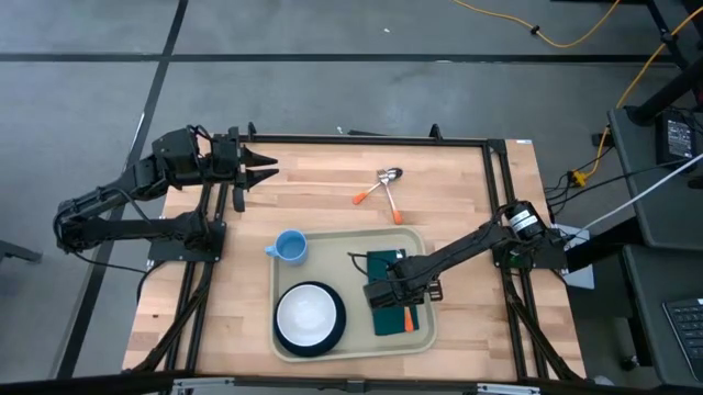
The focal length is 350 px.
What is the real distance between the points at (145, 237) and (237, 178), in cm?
34.2
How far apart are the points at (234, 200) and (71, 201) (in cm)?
33.1
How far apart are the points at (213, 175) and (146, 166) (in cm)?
12.4
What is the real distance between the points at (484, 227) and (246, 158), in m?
0.504
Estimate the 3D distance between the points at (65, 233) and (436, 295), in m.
0.829
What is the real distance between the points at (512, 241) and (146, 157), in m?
0.727
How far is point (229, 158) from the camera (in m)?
0.663
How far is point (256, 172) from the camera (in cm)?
73.1
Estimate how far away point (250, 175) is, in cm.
72.0
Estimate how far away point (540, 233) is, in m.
0.680
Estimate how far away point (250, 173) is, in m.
0.721
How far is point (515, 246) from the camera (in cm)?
67.7
